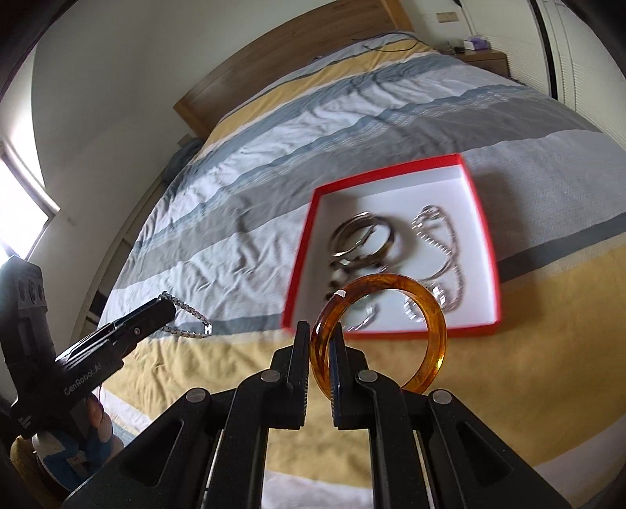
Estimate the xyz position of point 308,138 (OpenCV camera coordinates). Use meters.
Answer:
(-0.026, -0.335, 0.566)

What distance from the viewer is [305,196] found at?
0.396 metres

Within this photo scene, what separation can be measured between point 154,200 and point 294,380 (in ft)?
7.032

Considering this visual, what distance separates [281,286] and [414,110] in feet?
1.458

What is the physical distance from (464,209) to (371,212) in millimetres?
117

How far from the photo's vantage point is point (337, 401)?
0.070 metres

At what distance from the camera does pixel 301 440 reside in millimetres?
188

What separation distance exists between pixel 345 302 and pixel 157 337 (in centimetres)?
48.1

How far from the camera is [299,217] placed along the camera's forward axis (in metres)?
0.373

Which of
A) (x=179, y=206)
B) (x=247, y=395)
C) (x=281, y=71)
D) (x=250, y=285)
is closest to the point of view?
(x=247, y=395)

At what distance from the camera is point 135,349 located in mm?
436

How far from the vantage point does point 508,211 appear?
19.9cm

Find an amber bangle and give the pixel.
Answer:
[429, 313]

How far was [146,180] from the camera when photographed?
1.556 metres

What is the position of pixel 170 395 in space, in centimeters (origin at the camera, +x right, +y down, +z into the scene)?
(-24.1, 20.9, 29.7)

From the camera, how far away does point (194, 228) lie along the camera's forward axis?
0.613 metres

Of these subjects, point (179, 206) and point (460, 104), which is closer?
point (460, 104)

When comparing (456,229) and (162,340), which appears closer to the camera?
(456,229)
